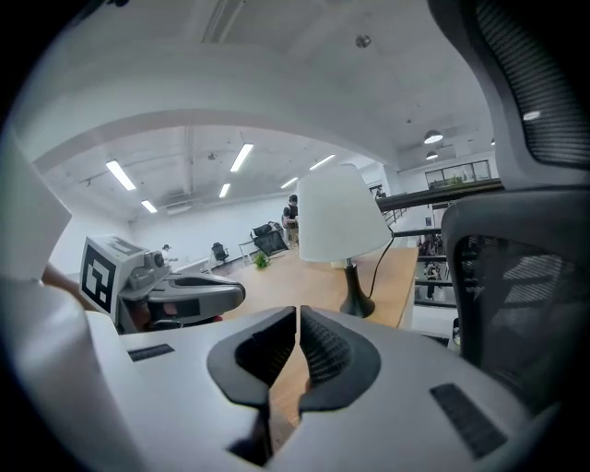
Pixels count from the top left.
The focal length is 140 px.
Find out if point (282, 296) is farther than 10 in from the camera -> yep
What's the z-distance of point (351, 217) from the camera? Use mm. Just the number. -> 246
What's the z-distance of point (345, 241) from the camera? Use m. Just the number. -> 0.245
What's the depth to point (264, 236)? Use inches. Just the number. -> 87.4
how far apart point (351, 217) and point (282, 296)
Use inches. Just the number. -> 19.0
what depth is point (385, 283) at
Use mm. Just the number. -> 446
